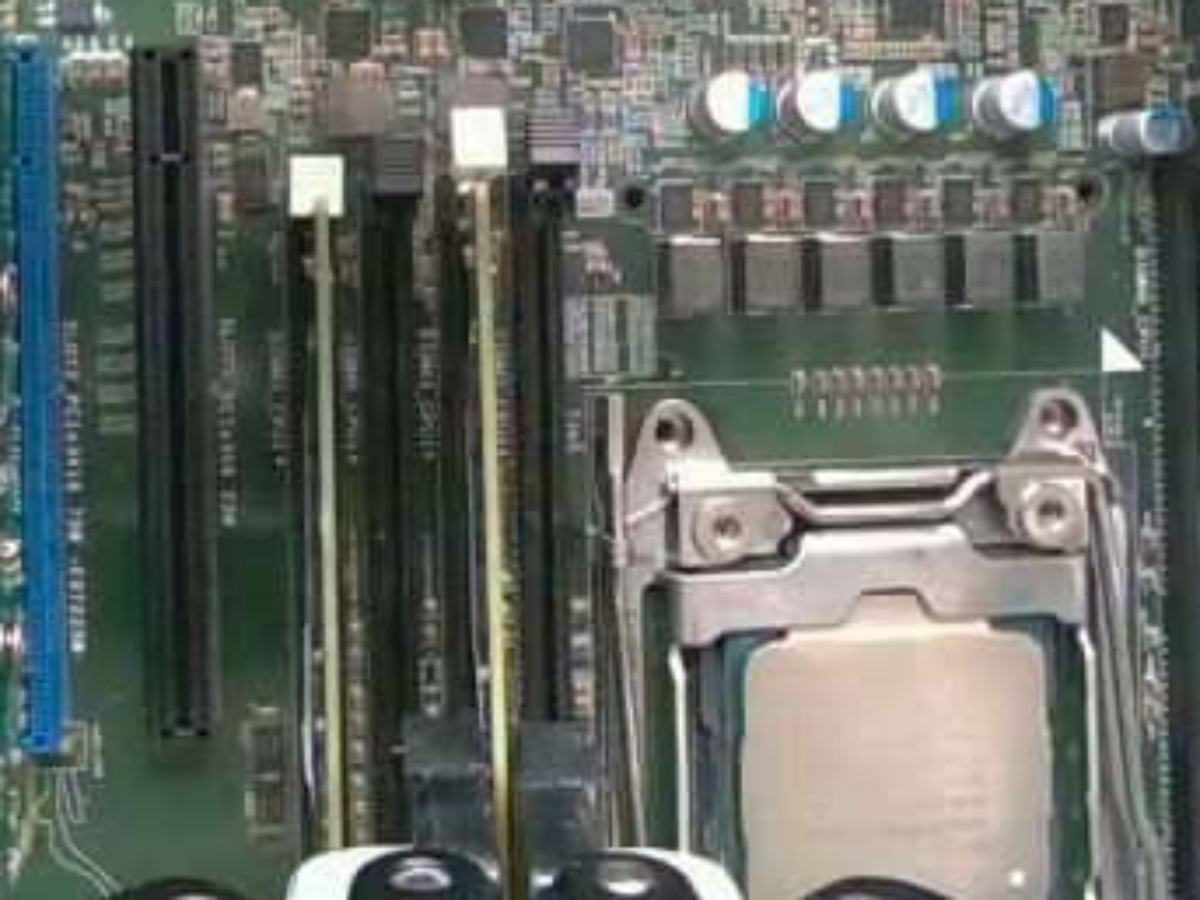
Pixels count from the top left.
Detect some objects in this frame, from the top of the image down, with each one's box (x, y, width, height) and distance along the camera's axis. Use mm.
- black PCIe slot: [133, 46, 87, 693]; 183 mm
- blue PCIe slot: [3, 46, 63, 710]; 176 mm
- cylindrical capacitor: [969, 70, 81, 70]; 188 mm
- cylindrical capacitor: [773, 70, 81, 70]; 186 mm
- cylindrical capacitor: [689, 70, 81, 70]; 184 mm
- cylindrical capacitor: [1099, 109, 94, 52]; 190 mm

